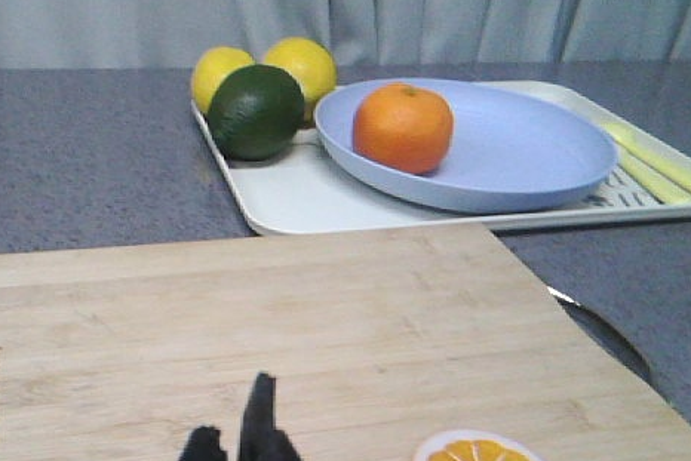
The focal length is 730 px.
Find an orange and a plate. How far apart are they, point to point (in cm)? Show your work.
Orange: pixel (404, 122), depth ≈ 51.2 cm
Plate: pixel (522, 154), depth ≈ 61.2 cm
Gap in the image plane ≈ 12.1 cm
Depth gap = 61.2 − 51.2 = 10.0 cm
Total distance = √(gap in the image plane² + depth gap²) = √(12.1² + 10.0²) = 15.7 cm
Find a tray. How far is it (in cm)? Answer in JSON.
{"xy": [325, 200], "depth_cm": 52.6}
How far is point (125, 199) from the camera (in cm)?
51.3
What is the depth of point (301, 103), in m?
0.558
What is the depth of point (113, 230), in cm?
47.7
